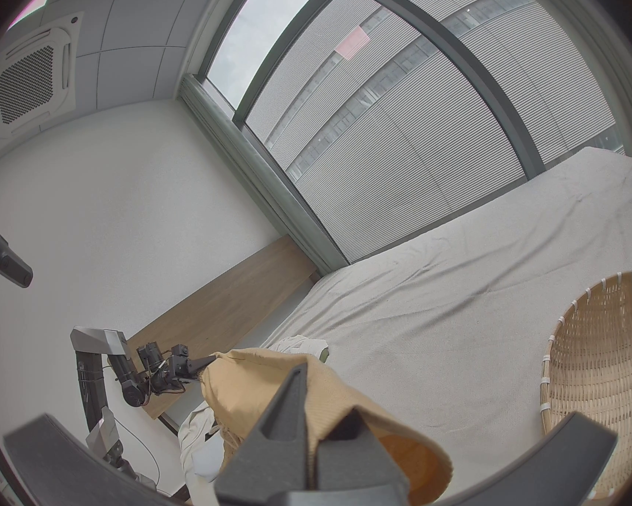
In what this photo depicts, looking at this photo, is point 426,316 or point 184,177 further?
point 184,177

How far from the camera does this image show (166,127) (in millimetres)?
1288

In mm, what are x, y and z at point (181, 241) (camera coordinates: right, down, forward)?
(-873, -83, 1090)

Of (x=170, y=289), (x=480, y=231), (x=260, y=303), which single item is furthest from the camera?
(x=260, y=303)

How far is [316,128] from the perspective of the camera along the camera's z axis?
4.016 ft

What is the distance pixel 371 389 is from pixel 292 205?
127.5 centimetres

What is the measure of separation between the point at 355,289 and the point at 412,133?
0.93m

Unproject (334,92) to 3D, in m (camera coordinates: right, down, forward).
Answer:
(0.124, -1.041, 1.037)

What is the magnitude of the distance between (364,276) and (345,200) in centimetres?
60.8

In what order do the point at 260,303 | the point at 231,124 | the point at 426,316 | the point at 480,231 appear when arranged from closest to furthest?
the point at 426,316
the point at 480,231
the point at 260,303
the point at 231,124

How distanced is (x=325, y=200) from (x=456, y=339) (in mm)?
1272

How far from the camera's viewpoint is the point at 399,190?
1.12 meters

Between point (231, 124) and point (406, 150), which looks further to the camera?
point (231, 124)

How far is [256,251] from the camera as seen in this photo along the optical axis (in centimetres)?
142.8

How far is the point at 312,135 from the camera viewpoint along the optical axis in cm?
126.1

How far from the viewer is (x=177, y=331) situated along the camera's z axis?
82.5 cm

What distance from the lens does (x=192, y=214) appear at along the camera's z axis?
3.970ft

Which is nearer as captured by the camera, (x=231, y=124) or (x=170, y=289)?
(x=170, y=289)

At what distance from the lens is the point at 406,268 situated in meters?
0.77

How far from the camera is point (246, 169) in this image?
56.61 inches

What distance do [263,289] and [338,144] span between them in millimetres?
1096

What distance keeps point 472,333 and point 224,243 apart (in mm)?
1402

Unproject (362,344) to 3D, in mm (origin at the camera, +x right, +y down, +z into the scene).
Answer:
(139, 265, 516)
